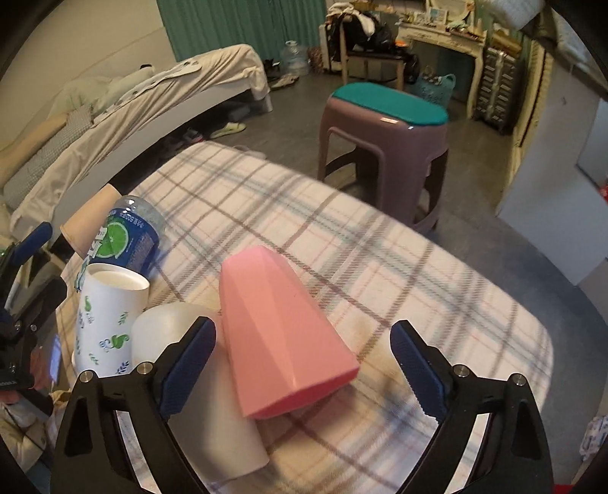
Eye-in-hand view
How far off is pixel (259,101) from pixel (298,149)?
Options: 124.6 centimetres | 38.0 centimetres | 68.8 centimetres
68.8 centimetres
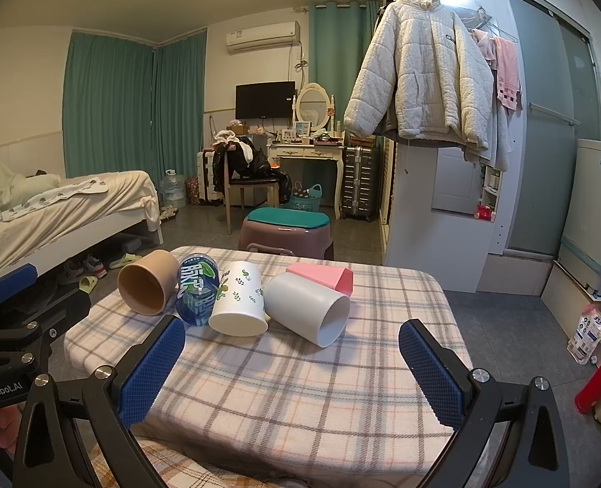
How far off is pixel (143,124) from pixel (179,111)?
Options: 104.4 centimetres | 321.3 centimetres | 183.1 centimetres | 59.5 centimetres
59.5 centimetres
